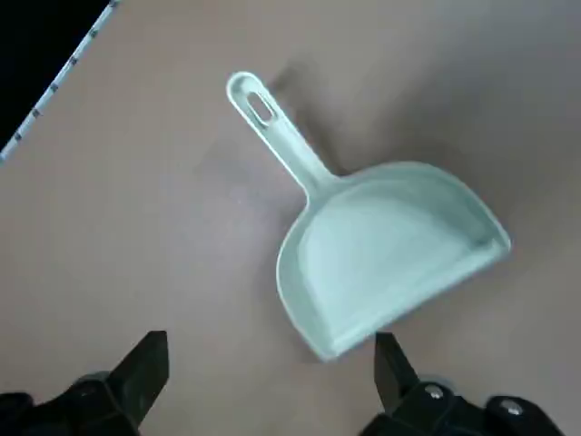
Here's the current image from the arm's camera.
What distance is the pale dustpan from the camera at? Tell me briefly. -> Close to 385 millimetres.
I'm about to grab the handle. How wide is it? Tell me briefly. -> Roughly 31 millimetres.
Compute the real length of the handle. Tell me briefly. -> Best guess, 138 millimetres.
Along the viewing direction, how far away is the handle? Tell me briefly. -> Depth: 333 millimetres.
